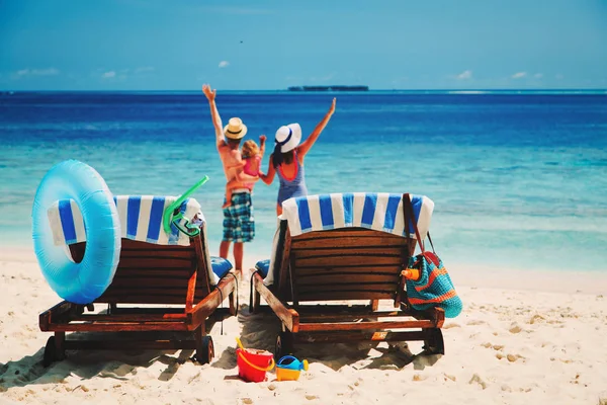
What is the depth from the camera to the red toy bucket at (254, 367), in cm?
363.7
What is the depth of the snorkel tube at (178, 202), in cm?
380.5
